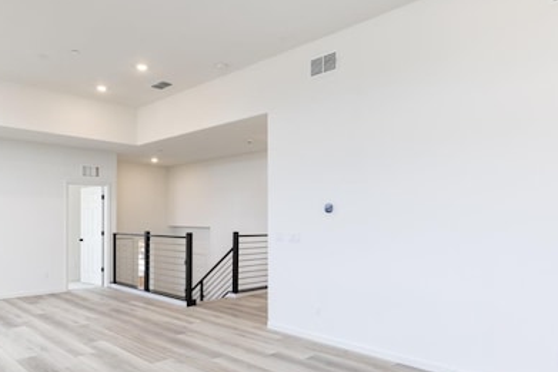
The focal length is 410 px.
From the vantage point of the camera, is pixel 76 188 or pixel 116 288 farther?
pixel 76 188

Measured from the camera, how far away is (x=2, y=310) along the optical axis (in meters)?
5.39

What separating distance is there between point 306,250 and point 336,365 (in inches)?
53.1

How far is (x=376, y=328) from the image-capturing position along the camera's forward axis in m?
4.08

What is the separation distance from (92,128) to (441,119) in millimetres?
5327

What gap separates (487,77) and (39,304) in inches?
253

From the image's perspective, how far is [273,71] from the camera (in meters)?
5.20

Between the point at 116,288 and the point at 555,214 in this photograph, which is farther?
the point at 116,288

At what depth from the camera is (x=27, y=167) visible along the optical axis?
6.64 metres

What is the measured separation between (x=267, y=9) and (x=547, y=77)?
239 cm

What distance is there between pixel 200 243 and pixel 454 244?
22.2 feet

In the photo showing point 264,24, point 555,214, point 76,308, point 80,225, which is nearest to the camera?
point 555,214

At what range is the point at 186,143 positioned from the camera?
7.11 metres

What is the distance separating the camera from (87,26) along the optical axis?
4176 mm

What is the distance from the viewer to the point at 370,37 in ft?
14.3

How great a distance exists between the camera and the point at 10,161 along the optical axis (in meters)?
6.43

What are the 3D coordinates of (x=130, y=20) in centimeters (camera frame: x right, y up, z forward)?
(-152, 167, 413)

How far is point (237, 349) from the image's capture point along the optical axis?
13.4 feet

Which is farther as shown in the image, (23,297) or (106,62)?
(23,297)

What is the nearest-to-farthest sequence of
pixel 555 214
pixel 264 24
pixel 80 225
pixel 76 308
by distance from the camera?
pixel 555 214 < pixel 264 24 < pixel 76 308 < pixel 80 225

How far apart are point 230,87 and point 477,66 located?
3071 mm

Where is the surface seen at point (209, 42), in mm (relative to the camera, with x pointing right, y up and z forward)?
(-820, 1623, 4710)

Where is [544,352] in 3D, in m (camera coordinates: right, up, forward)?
(1.97, -1.27, 3.24)
